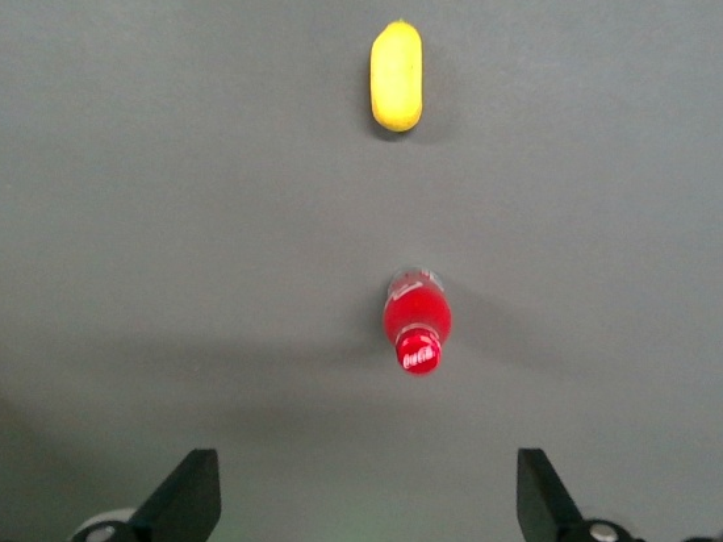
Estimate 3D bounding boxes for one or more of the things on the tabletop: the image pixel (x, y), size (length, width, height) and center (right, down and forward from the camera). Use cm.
red soda bottle: [417, 312], [4.6, 4.3, 18.8], [4.1, 2.4, 39.2] cm

